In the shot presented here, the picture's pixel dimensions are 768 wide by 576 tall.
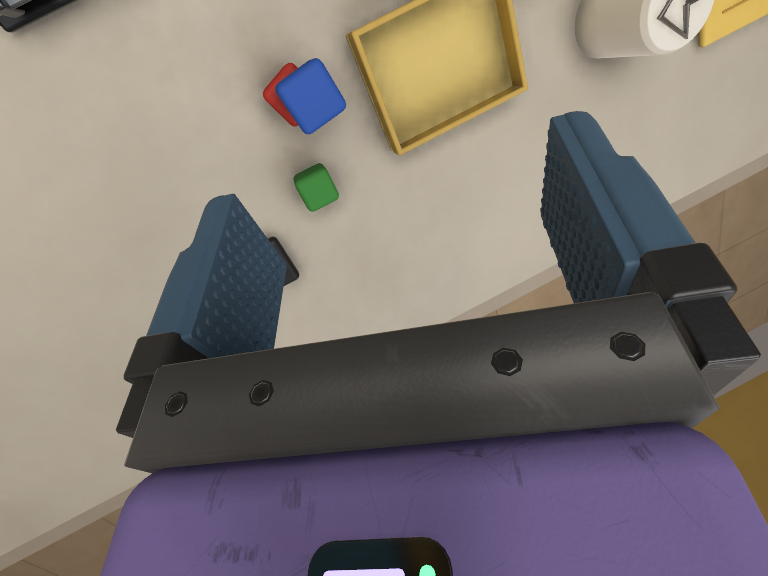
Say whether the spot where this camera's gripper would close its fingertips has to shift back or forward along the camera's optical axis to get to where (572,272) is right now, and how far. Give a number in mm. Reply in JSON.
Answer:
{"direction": "back", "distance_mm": 22}

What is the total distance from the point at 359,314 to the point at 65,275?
17.45 inches

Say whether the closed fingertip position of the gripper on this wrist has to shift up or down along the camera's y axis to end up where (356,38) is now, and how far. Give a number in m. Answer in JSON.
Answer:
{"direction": "up", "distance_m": 0.275}

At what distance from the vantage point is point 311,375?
6.9cm

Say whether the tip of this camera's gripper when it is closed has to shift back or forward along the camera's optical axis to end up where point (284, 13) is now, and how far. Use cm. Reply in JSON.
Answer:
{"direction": "forward", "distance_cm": 34.7}

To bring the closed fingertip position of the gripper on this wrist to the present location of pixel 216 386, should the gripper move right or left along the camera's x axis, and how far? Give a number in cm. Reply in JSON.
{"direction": "left", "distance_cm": 3.5}

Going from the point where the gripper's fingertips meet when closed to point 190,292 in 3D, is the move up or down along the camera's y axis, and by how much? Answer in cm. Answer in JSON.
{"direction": "down", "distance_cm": 2.9}

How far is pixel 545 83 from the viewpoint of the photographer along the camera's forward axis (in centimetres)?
60.0

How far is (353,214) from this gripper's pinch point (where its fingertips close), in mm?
500

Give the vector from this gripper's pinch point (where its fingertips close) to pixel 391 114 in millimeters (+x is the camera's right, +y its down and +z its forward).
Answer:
(7, -222, 428)

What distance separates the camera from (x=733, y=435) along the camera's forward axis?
276.8cm

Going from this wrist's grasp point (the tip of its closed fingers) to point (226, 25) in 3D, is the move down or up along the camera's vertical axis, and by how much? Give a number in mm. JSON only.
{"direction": "up", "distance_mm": 289}

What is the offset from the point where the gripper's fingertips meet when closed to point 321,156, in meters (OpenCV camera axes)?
(-0.095, -0.164, 0.436)

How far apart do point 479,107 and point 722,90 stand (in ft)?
1.625

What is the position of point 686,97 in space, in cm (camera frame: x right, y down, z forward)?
(52.9, -33.3, 67.6)

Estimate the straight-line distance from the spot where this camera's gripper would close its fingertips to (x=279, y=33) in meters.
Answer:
0.478

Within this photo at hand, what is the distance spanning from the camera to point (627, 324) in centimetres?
6.0

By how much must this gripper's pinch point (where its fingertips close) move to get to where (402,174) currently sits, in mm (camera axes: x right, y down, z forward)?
(26, -151, 480)

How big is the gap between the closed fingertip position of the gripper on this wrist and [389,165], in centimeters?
49.5

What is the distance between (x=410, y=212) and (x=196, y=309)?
22.36 inches
